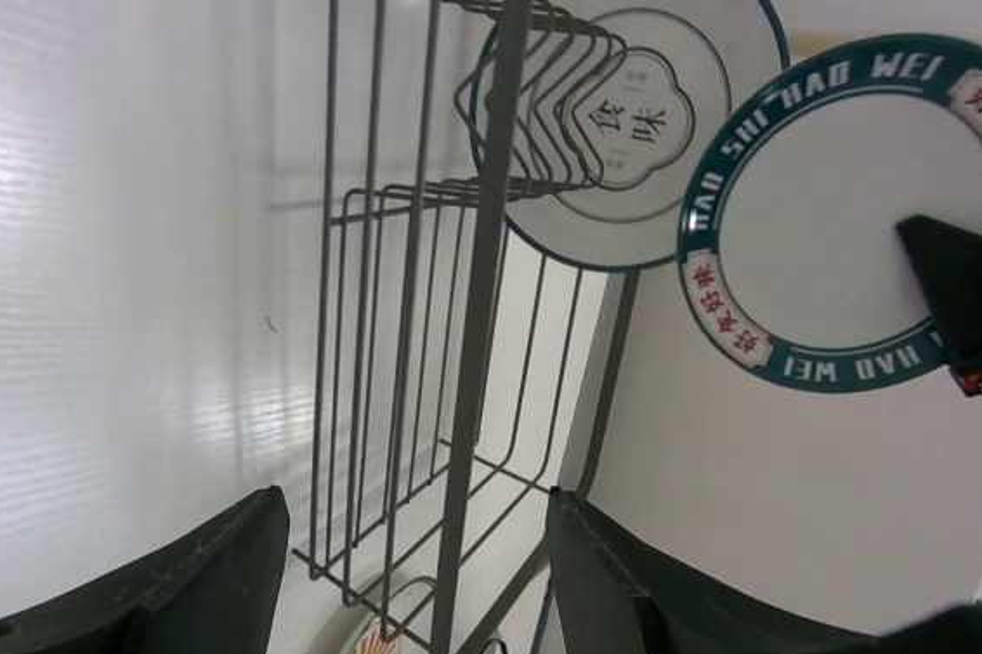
Looking at the gripper, is the rack at column 412, row 502 off to its left or its right?
Answer: left
Looking down the gripper's axis, how far ahead of the tips is the rack at column 412, row 502?
Answer: 195 mm
